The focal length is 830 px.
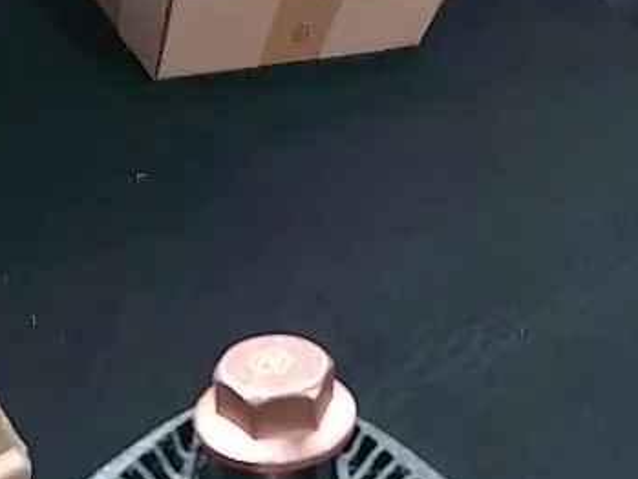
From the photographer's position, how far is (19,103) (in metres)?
0.373

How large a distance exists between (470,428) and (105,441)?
150 mm

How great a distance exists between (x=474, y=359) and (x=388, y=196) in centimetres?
10.0

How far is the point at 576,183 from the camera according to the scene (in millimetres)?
502

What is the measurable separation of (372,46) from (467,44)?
9.0 cm

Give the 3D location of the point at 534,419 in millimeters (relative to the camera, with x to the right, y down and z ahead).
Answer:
(95, 79, 361)

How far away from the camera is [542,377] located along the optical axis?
38.1 centimetres

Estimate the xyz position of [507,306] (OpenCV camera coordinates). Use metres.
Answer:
(0.093, 0.033, 0.405)

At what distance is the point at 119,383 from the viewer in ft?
0.972

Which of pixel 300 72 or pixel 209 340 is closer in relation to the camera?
pixel 209 340

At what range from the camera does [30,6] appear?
0.421m

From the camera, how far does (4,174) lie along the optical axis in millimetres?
342

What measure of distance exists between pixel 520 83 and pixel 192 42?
243mm

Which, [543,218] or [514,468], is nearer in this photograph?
[514,468]

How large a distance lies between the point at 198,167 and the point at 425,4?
202mm

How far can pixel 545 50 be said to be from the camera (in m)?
0.606

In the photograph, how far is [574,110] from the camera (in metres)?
0.562

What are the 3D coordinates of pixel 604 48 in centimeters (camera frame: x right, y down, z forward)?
(22.0, -14.7, 64.7)

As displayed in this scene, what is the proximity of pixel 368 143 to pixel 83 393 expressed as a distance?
222 mm

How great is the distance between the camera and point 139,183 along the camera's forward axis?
0.367 meters
